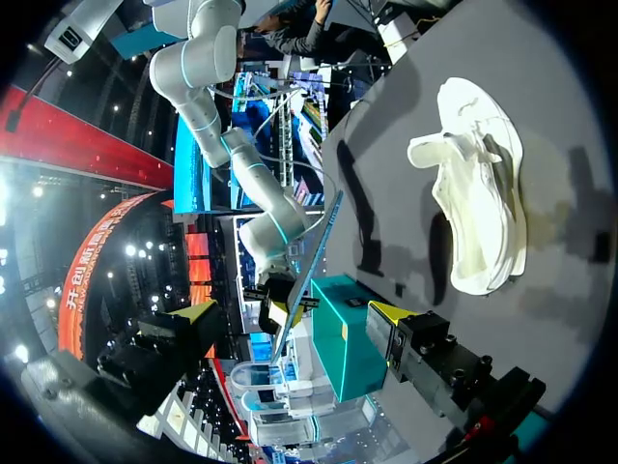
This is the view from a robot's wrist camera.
how far is it the point at x=180, y=140 to the point at x=396, y=179
(in feet) A rough figure will do.
Answer: 9 feet
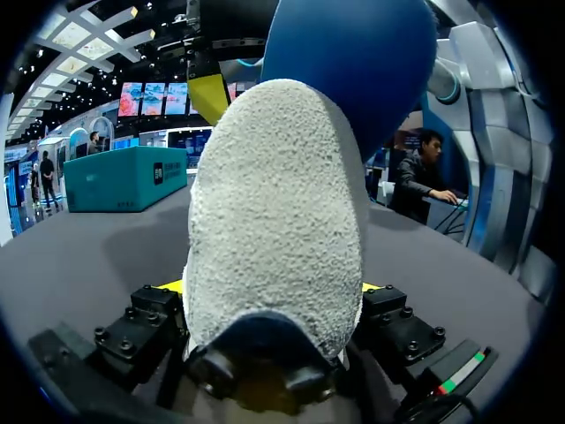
how far is it the point at x=409, y=184 to the point at x=418, y=218
(in feet) A rough figure will do.
Answer: 1 foot
